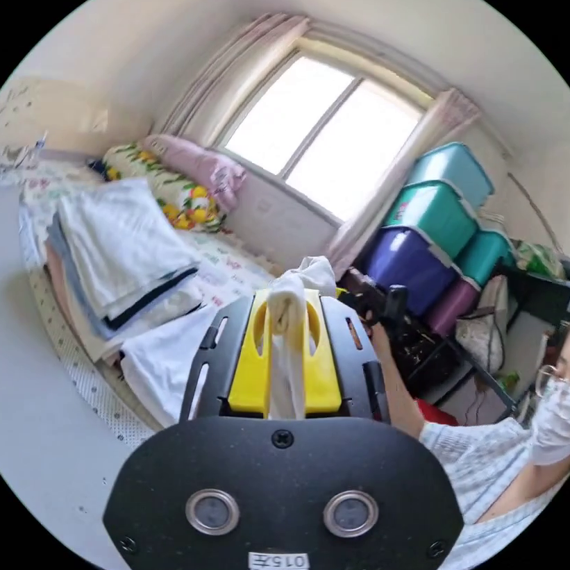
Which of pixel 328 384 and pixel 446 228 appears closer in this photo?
pixel 328 384

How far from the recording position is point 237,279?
87.1cm

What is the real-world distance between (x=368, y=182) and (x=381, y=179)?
0.988ft

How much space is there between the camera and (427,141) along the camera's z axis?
873 mm

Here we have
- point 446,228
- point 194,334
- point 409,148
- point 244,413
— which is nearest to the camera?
point 244,413

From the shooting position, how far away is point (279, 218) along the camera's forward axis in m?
1.356

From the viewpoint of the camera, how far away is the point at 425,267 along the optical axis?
29.26 inches

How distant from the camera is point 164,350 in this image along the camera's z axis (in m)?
0.289

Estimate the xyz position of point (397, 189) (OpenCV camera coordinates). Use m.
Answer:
(0.705, -0.599, 1.017)

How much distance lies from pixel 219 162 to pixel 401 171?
1.111 meters

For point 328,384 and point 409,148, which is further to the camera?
point 409,148

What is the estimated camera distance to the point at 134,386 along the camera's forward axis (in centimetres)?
22.8

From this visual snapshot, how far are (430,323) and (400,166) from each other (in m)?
0.971

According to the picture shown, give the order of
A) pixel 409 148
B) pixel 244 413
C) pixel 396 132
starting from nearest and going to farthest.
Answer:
pixel 244 413 → pixel 409 148 → pixel 396 132

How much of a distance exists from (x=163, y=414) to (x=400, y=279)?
94.8 cm

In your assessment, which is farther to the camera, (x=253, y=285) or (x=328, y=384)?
(x=253, y=285)

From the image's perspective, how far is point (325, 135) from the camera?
1289 mm

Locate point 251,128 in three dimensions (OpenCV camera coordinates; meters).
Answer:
(-0.300, -1.386, 1.379)

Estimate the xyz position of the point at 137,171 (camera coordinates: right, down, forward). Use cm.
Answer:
(-84.2, -64.1, 80.2)

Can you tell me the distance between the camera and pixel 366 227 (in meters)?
1.108

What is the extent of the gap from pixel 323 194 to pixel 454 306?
1.191m

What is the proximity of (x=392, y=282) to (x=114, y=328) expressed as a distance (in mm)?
970

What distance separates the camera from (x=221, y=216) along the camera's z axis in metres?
1.322
